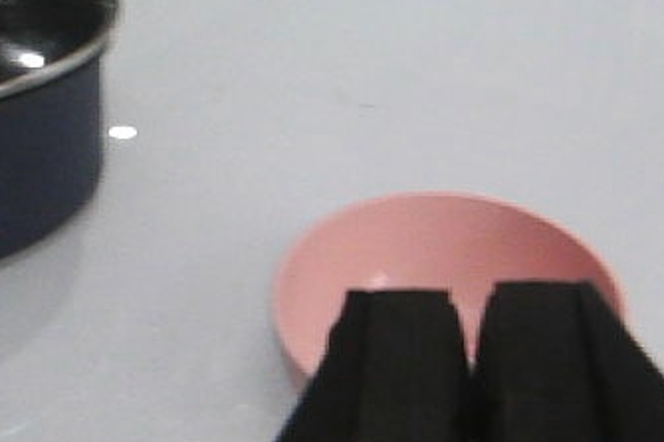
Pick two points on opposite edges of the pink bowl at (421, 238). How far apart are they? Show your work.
Physical size ≈ 12.8 cm
Edges: (274, 297), (588, 252)
Size in pixels = √((588 - 274)² + (297 - 252)²) = 317 px
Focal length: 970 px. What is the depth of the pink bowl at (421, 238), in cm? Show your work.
Distance = focal length × physical size / size in pixels = 970 × 12.8 / 317 = 39.2 cm
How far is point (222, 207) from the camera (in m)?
0.502
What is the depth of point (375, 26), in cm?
72.3
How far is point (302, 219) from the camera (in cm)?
50.0
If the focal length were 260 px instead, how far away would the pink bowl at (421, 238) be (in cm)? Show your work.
Distance = focal length × physical size / size in pixels = 260 × 12.8 / 317 = 10.5 cm
